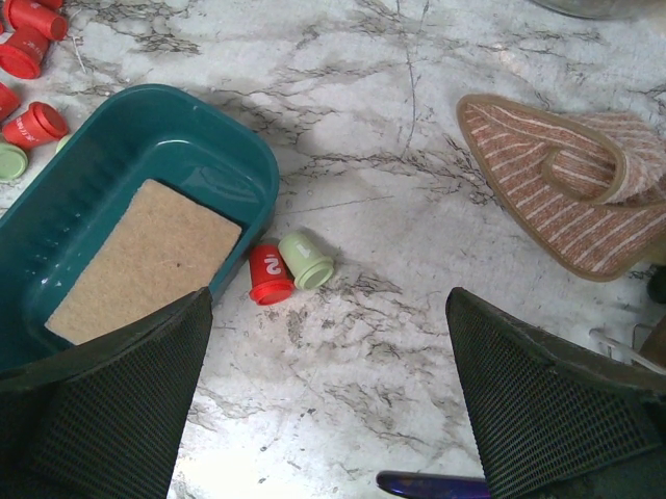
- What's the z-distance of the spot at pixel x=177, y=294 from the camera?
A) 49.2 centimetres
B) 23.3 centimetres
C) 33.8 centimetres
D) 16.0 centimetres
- C) 33.8 centimetres
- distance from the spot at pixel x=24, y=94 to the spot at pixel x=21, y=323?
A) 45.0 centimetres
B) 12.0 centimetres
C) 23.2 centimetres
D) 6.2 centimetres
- C) 23.2 centimetres
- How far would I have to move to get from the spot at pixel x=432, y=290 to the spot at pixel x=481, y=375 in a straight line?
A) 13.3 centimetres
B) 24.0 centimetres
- B) 24.0 centimetres
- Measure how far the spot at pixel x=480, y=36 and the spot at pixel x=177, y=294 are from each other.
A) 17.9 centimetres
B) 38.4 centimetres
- B) 38.4 centimetres
